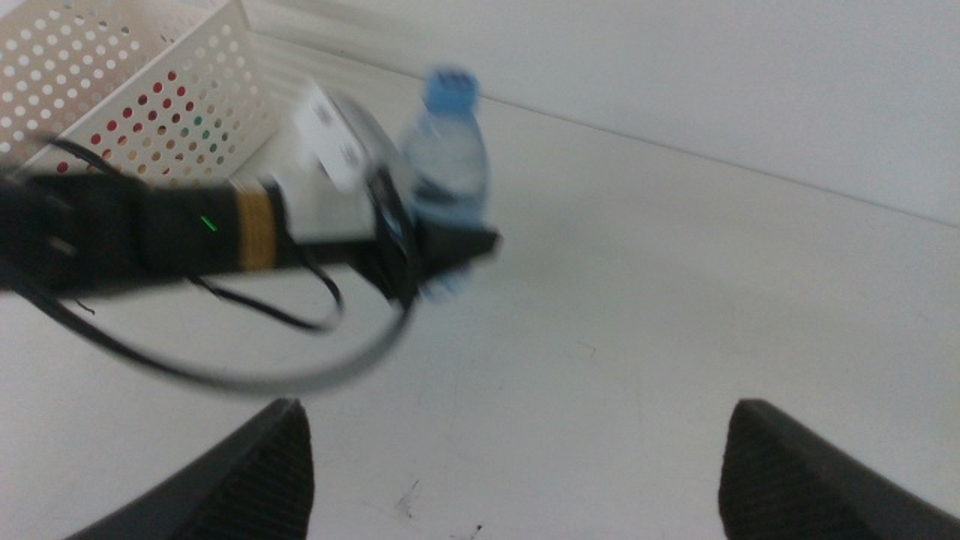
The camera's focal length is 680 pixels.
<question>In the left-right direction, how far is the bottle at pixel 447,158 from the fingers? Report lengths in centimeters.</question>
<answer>left: 2.7</answer>
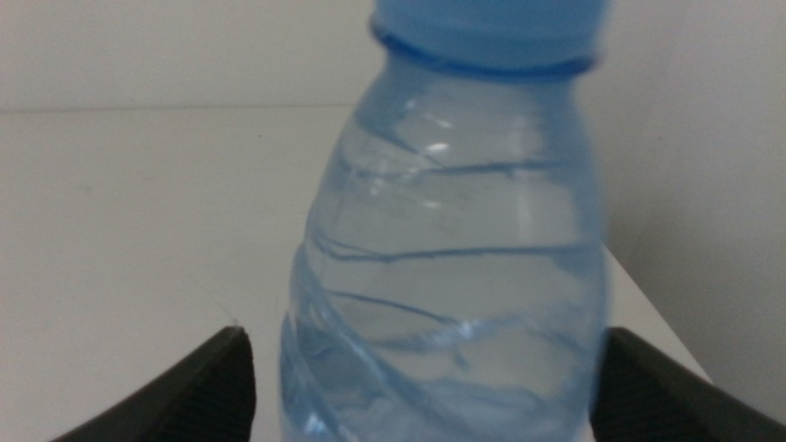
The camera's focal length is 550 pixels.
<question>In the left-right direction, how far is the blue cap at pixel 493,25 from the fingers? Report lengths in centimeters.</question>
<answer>right: 6.4</answer>
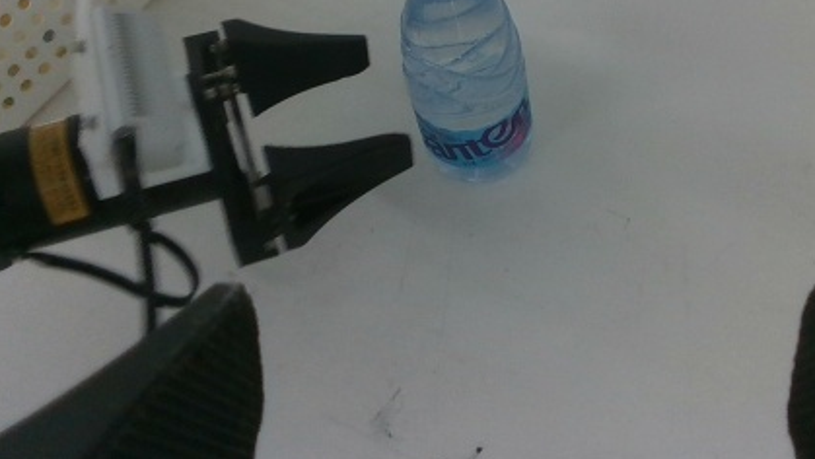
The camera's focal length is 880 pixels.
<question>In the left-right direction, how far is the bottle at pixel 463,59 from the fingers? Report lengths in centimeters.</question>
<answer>left: 1.5</answer>
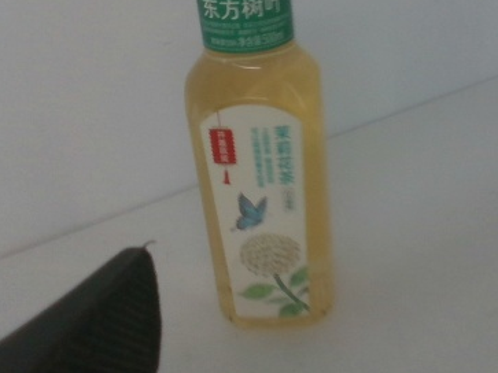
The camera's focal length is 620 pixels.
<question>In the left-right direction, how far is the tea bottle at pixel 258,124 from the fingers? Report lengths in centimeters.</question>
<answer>left: 3.1</answer>
